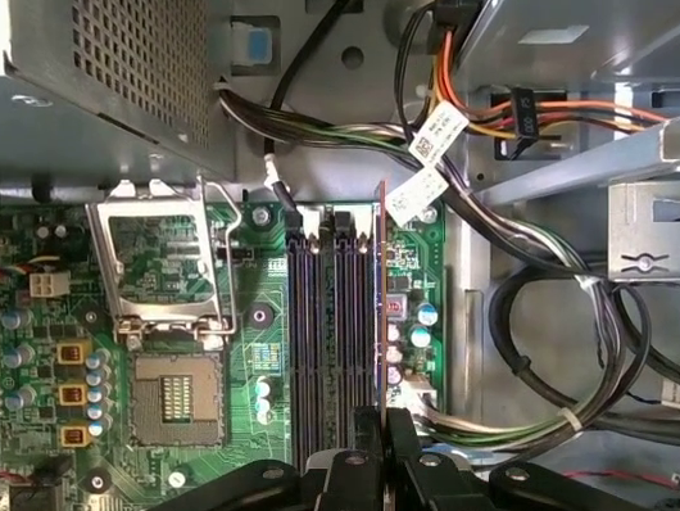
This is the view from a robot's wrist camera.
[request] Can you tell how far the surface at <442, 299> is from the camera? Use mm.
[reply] Approx. 222 mm.
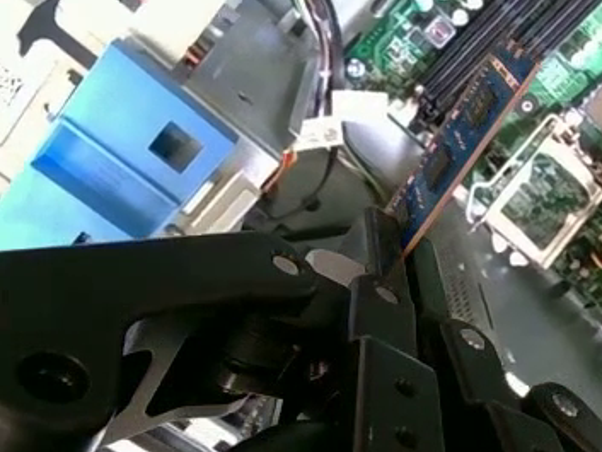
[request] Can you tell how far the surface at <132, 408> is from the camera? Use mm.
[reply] Approx. 92 mm.
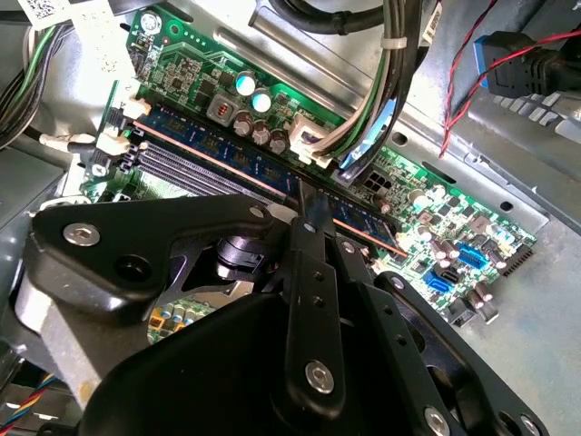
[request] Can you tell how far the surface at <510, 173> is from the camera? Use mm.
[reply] Approx. 140 mm.
